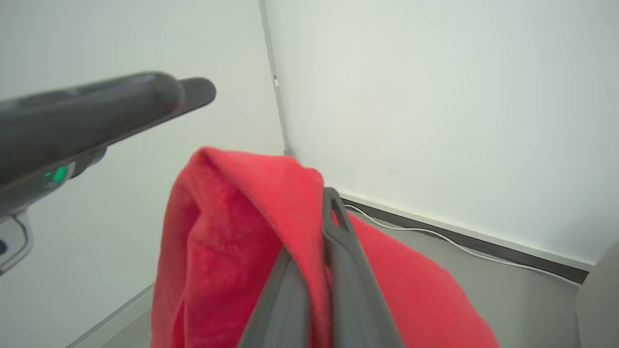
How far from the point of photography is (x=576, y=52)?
0.368m

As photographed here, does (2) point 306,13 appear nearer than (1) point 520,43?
No

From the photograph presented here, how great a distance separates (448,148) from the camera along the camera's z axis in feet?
1.841

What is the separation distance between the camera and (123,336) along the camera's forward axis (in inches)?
20.18

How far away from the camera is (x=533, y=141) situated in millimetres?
456

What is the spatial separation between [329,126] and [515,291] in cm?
60.1

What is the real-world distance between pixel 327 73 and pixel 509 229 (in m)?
0.585

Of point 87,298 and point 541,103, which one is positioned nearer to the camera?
point 541,103

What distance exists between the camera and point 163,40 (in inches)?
20.48

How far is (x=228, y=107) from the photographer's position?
64.8 cm

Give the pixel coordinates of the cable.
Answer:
[444, 237]

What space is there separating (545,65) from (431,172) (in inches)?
11.55

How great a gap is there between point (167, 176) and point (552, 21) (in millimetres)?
782

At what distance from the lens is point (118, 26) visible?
0.461m

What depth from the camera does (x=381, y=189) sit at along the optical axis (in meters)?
0.722

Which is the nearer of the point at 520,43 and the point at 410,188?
the point at 520,43

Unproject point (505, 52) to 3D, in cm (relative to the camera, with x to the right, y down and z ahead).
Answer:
(34.9, -21.7, 42.6)

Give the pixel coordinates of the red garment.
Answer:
(227, 236)

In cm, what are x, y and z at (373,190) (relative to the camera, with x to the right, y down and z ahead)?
(19.1, 4.9, 74.2)
